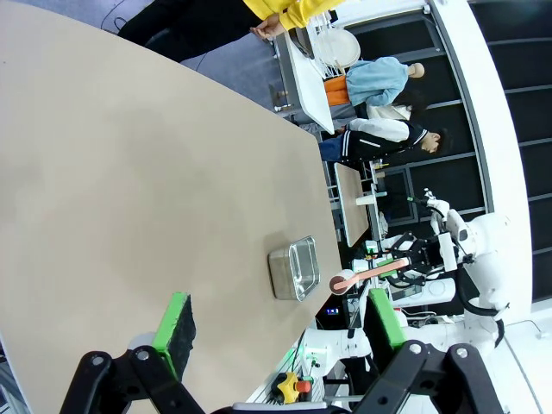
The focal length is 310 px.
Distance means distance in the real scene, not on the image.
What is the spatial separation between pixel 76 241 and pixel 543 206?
4.88 m

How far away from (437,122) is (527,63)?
1.79 m

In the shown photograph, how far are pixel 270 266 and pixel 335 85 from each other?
3018mm

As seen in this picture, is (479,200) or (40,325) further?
(479,200)

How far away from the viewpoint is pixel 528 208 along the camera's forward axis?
329.3 cm

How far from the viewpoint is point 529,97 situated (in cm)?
313.4

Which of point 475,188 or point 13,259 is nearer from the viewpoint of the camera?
point 13,259

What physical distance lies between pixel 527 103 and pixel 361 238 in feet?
10.74

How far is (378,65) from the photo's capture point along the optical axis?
2923 millimetres

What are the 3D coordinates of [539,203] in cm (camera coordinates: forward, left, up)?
(322.1, -364.1, 12.0)

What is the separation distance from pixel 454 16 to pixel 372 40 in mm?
1383

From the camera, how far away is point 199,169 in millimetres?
490

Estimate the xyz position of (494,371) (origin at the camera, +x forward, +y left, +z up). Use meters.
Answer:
(2.678, -2.565, -1.866)

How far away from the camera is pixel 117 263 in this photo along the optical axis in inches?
12.43

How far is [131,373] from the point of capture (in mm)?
92

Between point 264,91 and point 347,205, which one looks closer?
point 347,205

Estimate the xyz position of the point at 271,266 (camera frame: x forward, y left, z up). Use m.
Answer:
(0.649, 0.009, -0.114)

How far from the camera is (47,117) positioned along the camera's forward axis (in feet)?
0.82

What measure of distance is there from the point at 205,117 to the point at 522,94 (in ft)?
15.36

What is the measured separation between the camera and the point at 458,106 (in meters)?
3.83

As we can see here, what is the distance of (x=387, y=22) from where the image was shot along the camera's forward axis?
159.03 inches

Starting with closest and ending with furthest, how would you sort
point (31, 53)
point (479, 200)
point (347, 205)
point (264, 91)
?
point (31, 53) → point (347, 205) → point (264, 91) → point (479, 200)

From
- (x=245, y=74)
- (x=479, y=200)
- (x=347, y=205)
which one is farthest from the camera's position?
(x=479, y=200)
